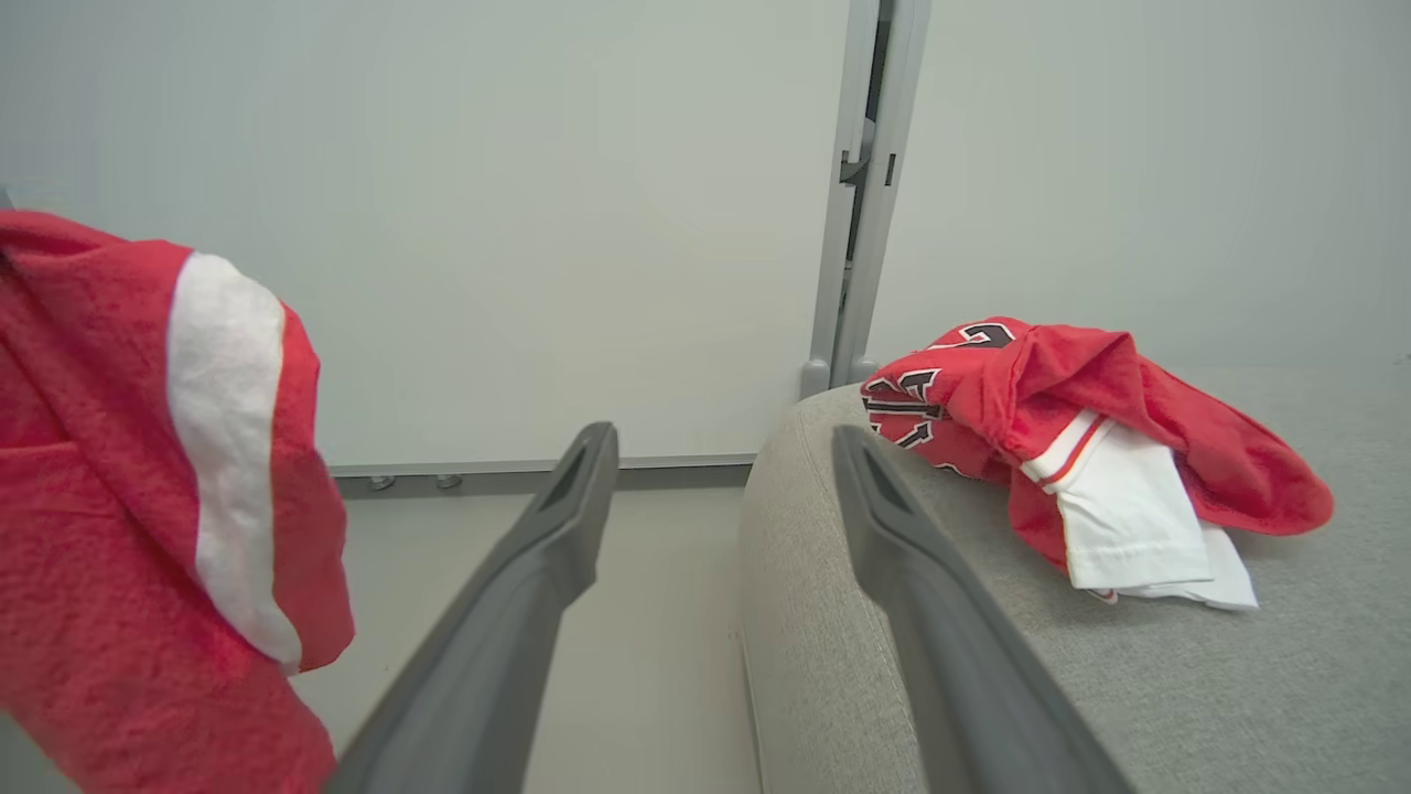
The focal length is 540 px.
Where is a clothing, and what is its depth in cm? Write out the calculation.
Position in the image: (1031, 406)
Opposite edges: (1025, 541), (1160, 369)
Size in the image = √((1160 - 1025)² + (541 - 369)²) = 219 px
Physical size ≈ 11.0 cm
Depth = focal length × physical size / size in the image = 540 × 11.0 / 219 = 27.1 cm
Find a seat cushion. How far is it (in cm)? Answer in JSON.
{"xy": [1251, 701], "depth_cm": 20.6}
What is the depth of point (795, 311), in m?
0.716
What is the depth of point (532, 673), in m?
0.070
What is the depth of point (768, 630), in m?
0.384
